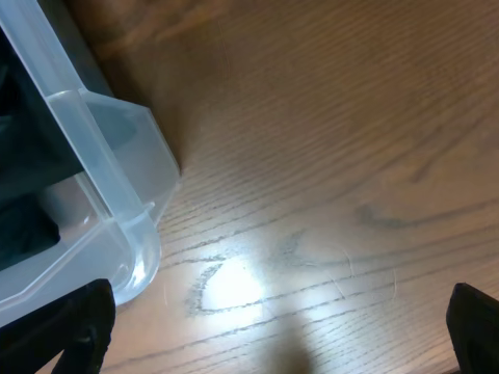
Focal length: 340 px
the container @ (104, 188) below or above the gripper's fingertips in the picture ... above
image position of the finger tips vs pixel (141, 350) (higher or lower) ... higher
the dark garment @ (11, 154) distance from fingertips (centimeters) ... 19
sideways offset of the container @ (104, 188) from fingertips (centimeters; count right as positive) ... -7
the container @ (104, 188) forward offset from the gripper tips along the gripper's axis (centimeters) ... 5
